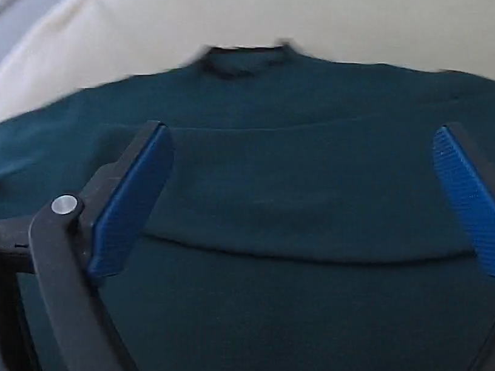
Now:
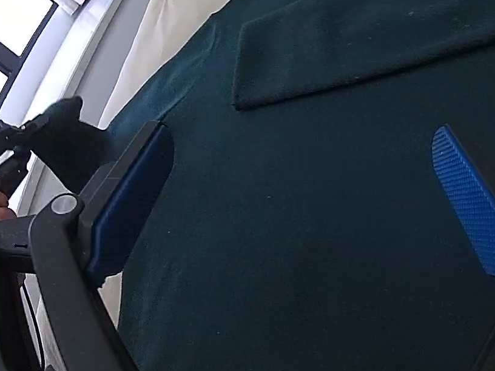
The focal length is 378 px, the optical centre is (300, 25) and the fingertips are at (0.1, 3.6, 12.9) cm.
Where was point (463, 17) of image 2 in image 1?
[311, 226]
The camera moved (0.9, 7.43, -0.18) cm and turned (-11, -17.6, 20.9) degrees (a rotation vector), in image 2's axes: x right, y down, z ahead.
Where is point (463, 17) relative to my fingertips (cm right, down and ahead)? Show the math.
Match in image 1: (311, 226)
Lens distortion: too large to triangulate
Estimated depth ≈ 22.9 cm
Right of the camera ≈ 10.6 cm
Down from the camera ≈ -0.6 cm
From the fingertips = (right, down, depth) − fingertips = (10.6, -0.6, 22.9) − (0.1, 3.6, 12.9) = (10.5, -4.2, 10.0) cm
Between the fingers? no
